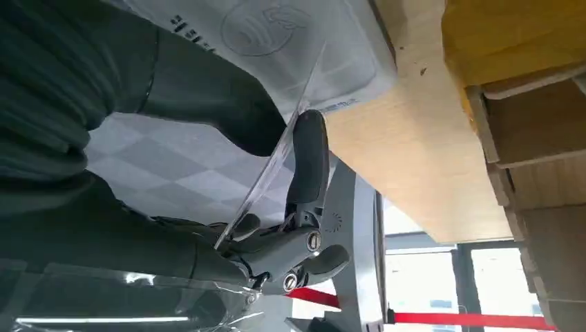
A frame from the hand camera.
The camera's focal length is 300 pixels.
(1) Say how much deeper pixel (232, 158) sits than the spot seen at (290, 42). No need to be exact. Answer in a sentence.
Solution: Pixel (232, 158) is farther from the camera than the spot seen at (290, 42) by 1802 millimetres.
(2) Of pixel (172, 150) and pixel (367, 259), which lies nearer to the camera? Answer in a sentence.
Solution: For pixel (172, 150) versus pixel (367, 259), closer to the camera is pixel (367, 259).
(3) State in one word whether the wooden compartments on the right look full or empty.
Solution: Empty
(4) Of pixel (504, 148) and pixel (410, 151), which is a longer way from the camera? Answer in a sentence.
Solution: Of pixel (504, 148) and pixel (410, 151), the one farther from the camera is pixel (410, 151).
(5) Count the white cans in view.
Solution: None
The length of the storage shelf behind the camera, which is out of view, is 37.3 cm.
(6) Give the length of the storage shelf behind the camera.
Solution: 37.3 cm
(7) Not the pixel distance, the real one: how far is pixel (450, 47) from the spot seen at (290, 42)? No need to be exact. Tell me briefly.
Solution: Straight-line distance, pixel (450, 47) to the spot seen at (290, 42): 63 millimetres.
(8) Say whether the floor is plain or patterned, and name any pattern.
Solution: Patterned, in checkered squares
